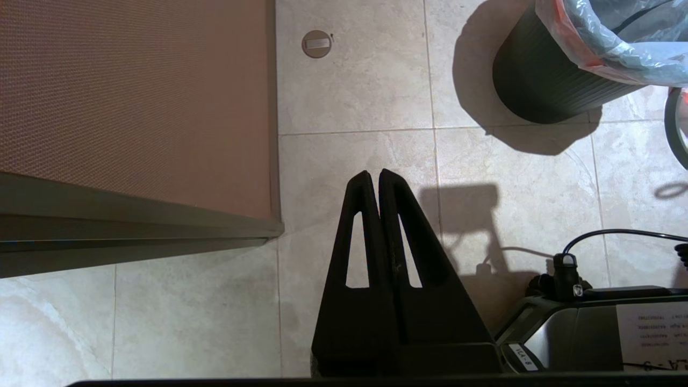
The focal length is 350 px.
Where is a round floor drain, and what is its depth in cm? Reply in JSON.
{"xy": [316, 43], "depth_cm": 70.8}
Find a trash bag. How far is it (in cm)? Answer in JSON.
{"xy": [648, 31], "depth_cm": 49.9}
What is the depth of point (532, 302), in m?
0.451
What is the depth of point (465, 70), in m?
0.702
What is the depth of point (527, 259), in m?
0.656
